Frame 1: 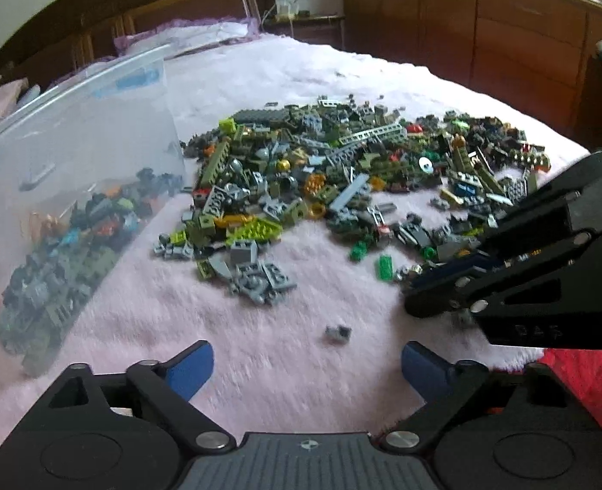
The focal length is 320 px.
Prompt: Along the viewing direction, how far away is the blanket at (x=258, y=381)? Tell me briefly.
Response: 15.2 cm, roughly.

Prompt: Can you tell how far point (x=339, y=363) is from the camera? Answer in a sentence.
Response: I'd estimate 15.6 cm.

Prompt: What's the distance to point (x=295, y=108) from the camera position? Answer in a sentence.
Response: I'd estimate 41.1 cm.

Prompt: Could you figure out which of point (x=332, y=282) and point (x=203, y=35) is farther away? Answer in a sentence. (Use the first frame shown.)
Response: Point (x=203, y=35) is the more distant one.

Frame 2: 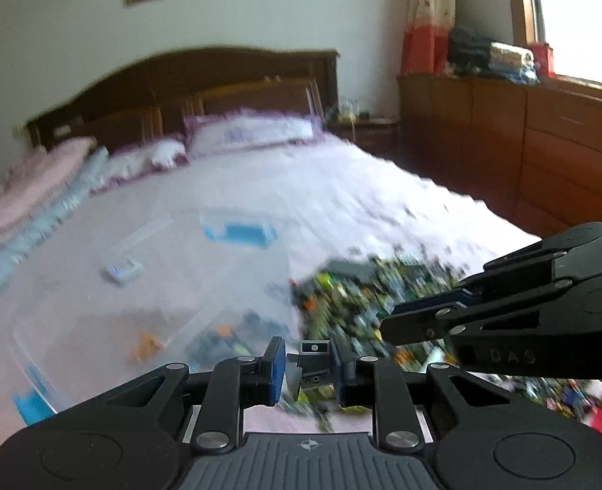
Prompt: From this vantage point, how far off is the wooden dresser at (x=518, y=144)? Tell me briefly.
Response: Estimated at 115.9 cm.

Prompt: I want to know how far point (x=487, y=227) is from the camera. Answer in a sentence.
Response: The camera is 57.8 cm from point (x=487, y=227).

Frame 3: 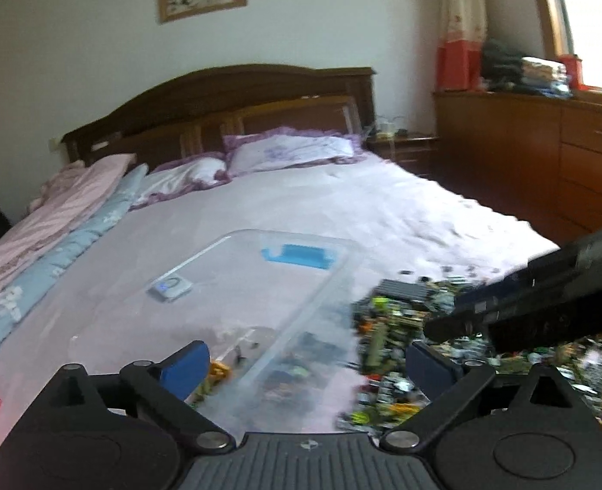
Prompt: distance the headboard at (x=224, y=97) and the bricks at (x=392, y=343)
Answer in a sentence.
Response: That's roughly 184.3 cm.

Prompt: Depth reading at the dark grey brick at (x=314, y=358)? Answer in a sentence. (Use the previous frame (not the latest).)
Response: It's 13.3 cm away.

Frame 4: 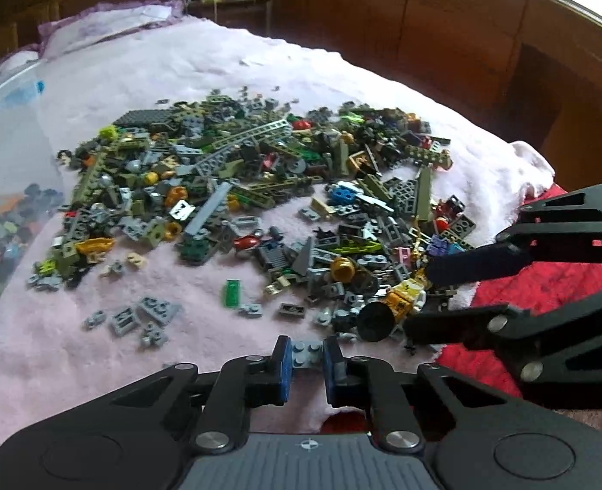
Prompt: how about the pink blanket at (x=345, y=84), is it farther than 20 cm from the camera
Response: yes

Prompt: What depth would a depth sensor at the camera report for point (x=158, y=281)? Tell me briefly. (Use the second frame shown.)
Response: Roughly 51.8 cm from the viewpoint.

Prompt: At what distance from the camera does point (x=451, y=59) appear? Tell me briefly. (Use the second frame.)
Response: Roughly 163.5 cm from the viewpoint.

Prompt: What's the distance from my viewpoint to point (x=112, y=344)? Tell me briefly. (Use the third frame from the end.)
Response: Depth: 37.6 cm.

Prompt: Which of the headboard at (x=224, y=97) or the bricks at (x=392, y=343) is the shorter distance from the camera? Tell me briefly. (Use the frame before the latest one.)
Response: the bricks

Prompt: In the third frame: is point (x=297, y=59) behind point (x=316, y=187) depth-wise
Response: yes

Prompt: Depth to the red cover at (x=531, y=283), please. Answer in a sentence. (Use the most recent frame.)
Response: The depth is 21.3 cm.

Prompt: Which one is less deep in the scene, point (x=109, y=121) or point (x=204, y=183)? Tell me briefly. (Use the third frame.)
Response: Point (x=204, y=183), it seems.

